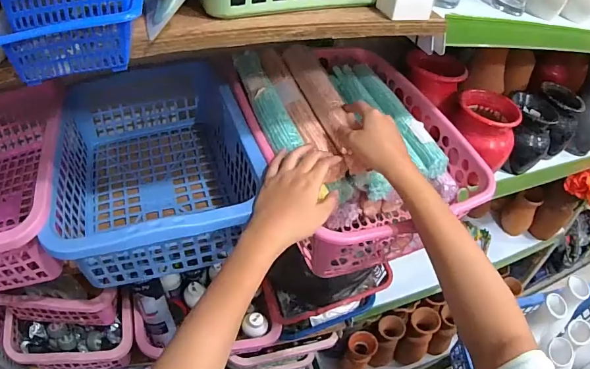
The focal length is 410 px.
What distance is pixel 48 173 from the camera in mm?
481

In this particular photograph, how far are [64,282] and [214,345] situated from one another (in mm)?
455

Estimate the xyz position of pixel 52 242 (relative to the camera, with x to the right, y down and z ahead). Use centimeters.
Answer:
(-29.7, 7.6, 43.0)

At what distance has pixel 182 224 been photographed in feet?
1.49

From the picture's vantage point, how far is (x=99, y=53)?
0.943 feet

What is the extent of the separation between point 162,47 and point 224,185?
14.11 inches

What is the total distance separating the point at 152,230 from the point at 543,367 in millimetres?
438

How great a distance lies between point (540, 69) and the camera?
804 millimetres

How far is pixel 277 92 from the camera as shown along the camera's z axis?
626 mm

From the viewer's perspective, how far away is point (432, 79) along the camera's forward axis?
733 millimetres

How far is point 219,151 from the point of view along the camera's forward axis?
729 millimetres

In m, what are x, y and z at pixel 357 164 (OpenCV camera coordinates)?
(0.081, -0.025, 0.520)

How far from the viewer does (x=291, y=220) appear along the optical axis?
44.9cm

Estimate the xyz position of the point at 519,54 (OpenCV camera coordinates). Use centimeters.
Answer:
(50.3, -28.0, 76.9)

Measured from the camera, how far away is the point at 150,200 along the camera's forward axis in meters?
0.66
